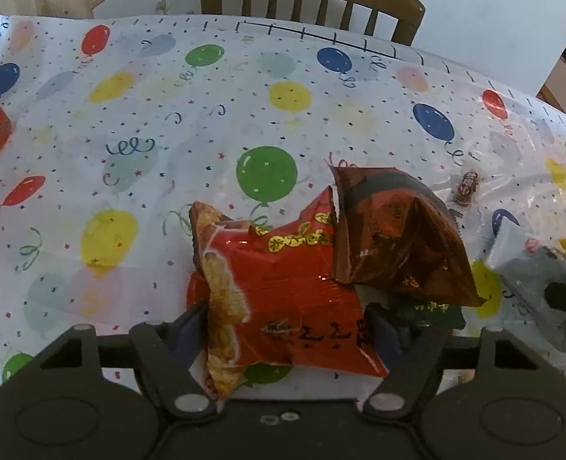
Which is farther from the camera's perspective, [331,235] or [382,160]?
[382,160]

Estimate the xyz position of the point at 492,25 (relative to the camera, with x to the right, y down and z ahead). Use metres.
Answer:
(0.673, -0.665, 0.755)

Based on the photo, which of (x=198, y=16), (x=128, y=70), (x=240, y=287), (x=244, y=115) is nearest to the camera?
(x=240, y=287)

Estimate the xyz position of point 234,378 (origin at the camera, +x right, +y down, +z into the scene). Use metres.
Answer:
(-0.021, 0.063, 0.130)

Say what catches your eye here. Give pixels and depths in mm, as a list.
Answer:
- dark red foil bag [395, 230]: 140 mm
- balloon-print tablecloth [129, 115]: 245 mm
- red snack bag [293, 278]: 127 mm
- green packet [431, 312]: 174 mm

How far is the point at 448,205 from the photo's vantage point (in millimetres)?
228

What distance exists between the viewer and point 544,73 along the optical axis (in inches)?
32.91

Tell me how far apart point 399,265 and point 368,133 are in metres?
0.15

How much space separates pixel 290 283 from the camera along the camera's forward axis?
0.415 ft

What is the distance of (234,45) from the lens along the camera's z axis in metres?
0.31

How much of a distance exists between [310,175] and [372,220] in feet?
0.32

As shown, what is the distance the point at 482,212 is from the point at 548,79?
2915mm

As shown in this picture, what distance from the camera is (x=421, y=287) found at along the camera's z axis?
0.15 m

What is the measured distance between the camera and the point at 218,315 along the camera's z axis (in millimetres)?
127

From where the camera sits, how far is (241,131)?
0.24m

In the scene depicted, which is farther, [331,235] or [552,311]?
[552,311]

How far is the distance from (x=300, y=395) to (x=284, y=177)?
0.457 ft

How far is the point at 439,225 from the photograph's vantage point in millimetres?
145
